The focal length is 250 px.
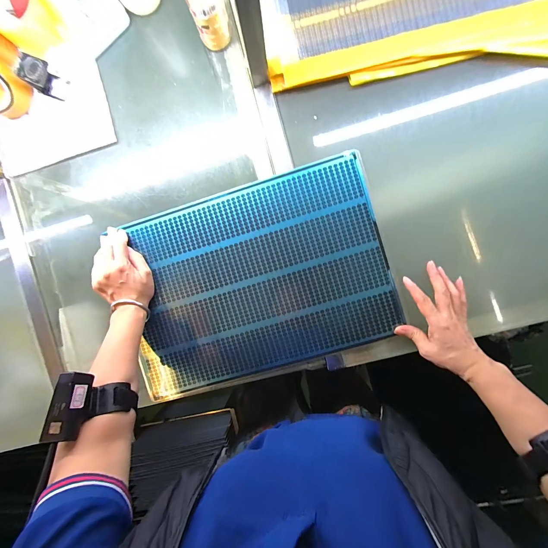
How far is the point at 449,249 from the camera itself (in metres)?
0.54

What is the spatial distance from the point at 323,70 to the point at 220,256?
35.0cm

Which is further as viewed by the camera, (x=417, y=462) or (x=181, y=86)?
(x=181, y=86)

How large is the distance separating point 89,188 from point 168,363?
34.8cm

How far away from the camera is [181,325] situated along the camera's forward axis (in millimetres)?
456

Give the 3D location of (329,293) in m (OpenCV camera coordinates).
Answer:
(0.093, 0.033, 0.430)

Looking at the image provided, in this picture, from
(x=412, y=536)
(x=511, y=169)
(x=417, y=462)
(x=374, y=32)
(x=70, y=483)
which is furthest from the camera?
(x=511, y=169)

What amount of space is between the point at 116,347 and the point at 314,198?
39.2cm

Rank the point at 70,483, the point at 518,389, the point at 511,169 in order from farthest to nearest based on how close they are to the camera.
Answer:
the point at 511,169 > the point at 518,389 > the point at 70,483

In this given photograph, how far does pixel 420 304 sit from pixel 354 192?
0.21m

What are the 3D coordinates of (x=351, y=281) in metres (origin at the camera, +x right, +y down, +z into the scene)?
(0.130, 0.013, 0.428)

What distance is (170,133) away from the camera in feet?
1.44

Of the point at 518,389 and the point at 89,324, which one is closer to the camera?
the point at 518,389

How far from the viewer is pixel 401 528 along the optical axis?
169 millimetres

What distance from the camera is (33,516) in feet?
0.75

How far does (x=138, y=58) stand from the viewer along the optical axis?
43.8 cm

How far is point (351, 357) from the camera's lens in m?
0.44

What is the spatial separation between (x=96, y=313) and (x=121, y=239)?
0.19 metres

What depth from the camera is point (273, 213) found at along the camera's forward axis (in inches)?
17.03

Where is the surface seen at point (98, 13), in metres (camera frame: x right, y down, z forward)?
(-0.290, -0.431, 0.420)

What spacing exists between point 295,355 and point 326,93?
0.45m

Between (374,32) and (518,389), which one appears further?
(374,32)

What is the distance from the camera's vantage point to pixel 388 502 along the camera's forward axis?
18.4cm
